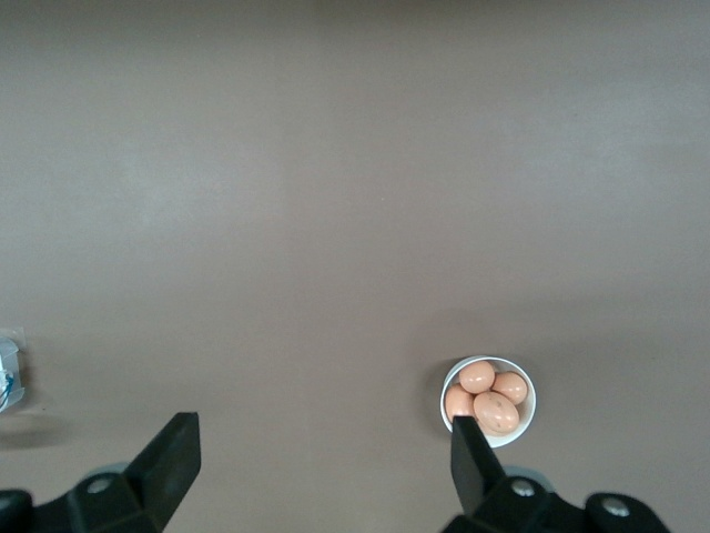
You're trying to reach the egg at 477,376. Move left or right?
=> Right
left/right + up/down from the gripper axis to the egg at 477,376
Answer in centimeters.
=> 16.3cm to the right, 11.7cm down
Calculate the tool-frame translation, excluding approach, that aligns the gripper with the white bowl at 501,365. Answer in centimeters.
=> 20.0cm to the right, 11.1cm down
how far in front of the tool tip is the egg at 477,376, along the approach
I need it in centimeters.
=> Around 35.5cm
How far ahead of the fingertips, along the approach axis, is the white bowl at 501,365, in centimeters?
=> Around 37.7cm
